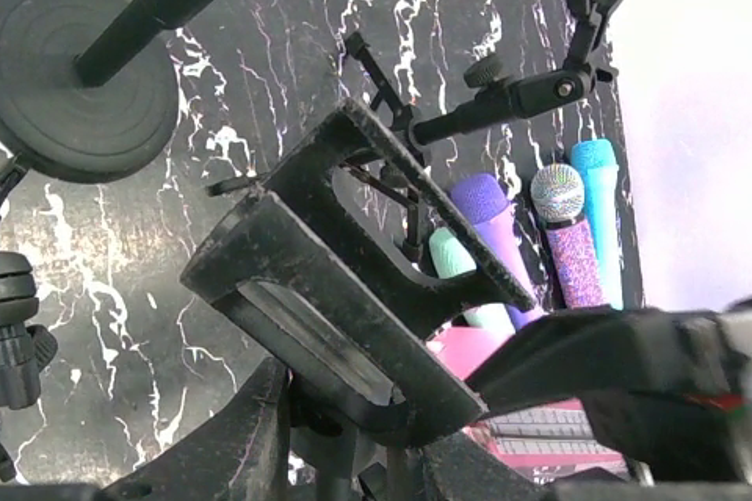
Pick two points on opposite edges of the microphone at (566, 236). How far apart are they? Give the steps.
Real size: about 4.1 cm
Edge pixels: (549, 241), (590, 231)
Size in pixels = sqrt((590 - 549)^2 + (241 - 231)^2) = 42 px
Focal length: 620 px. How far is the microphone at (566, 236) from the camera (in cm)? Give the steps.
Distance from the camera = focal length * real size / size in pixels = 620 * 4.1 / 42 = 60.5 cm
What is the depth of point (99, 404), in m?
0.338
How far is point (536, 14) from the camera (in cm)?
64.8
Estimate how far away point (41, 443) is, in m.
0.318
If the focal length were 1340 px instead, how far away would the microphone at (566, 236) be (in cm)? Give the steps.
Distance from the camera = focal length * real size / size in pixels = 1340 * 4.1 / 42 = 130.8 cm
